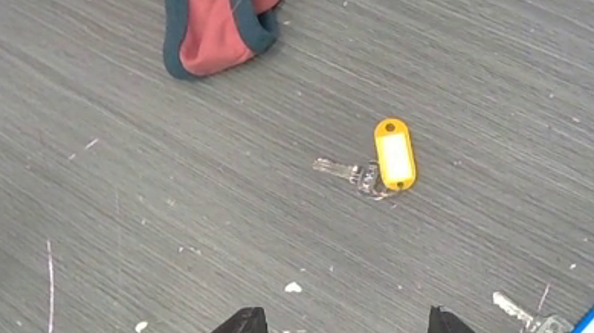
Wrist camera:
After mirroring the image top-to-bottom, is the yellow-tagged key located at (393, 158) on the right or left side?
Right.
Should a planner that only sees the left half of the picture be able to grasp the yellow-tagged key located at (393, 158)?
No.
